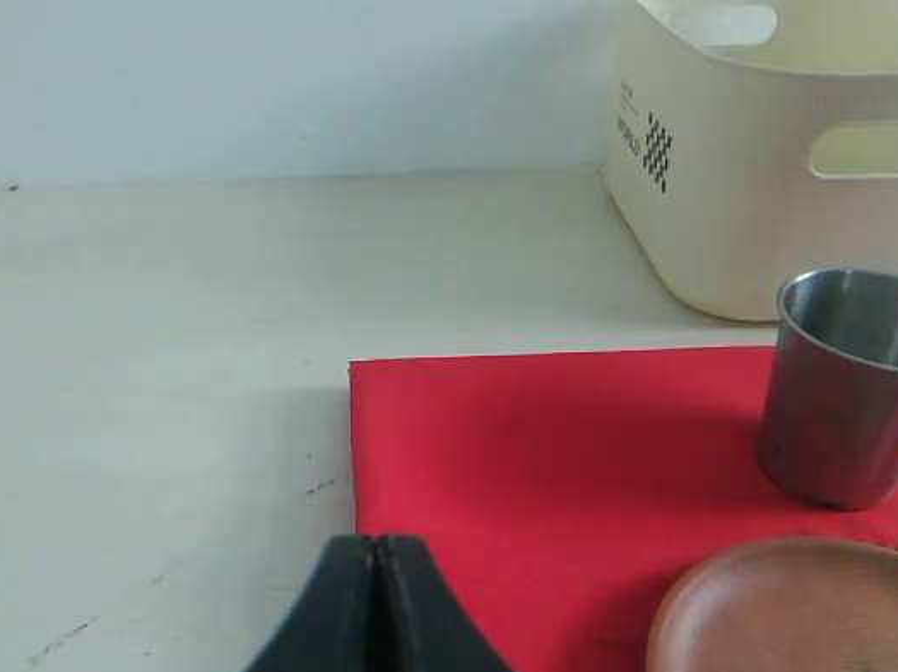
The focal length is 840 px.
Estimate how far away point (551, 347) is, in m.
0.461
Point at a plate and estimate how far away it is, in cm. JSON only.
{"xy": [787, 642], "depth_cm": 29.2}
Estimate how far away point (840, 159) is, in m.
0.398
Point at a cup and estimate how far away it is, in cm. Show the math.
Position in the image: (840, 428)
Edges: (829, 505), (862, 271)
Size in pixels = sqrt((862 - 829)^2 + (505 - 271)^2) = 236 px
Physical size ≈ 9.6 cm
Depth = focal length * physical size / size in pixels = 840 * 9.6 / 236 = 34.2 cm
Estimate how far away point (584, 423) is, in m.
0.392
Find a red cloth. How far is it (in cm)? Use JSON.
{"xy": [563, 479], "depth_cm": 36.4}
